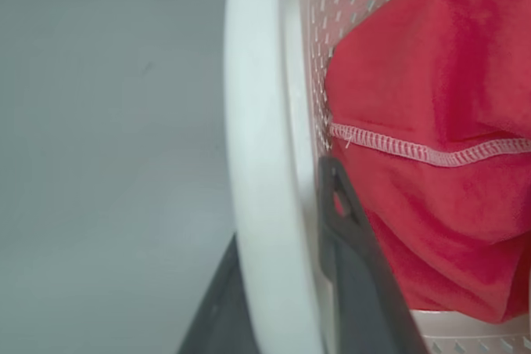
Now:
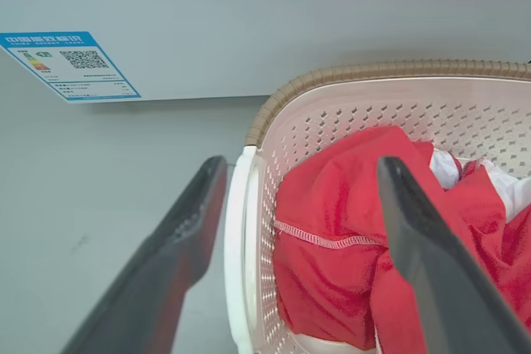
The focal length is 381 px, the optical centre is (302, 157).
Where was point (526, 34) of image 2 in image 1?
out of view
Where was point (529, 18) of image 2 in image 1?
out of view
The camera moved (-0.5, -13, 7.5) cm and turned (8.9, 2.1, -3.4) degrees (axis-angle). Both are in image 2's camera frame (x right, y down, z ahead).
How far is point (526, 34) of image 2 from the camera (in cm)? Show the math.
Same point in image 1: out of view, so can't triangulate
Depth by eye ≈ 30.5 cm
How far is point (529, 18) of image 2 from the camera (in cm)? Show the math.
Same point in image 1: out of view, so can't triangulate
Depth by eye ≈ 28.5 cm
